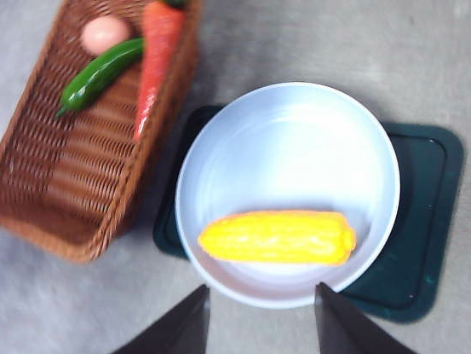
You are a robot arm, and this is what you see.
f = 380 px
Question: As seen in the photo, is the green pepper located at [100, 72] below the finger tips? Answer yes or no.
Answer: No.

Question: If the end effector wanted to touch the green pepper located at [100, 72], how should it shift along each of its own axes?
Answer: 17.6 cm to the left / 5.2 cm up / 34.3 cm forward.

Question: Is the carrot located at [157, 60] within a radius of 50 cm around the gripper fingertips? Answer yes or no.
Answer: Yes.

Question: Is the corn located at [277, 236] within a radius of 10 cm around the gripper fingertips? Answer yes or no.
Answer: No.

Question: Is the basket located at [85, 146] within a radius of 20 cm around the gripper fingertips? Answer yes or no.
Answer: No.

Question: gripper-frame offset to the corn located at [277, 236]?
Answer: 1.2 cm to the right / 6.0 cm down / 16.6 cm forward.

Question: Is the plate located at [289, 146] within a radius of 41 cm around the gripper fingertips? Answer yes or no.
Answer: Yes.

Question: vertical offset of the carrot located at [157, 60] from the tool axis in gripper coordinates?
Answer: 6.6 cm up.

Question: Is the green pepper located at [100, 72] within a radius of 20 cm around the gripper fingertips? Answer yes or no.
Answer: No.

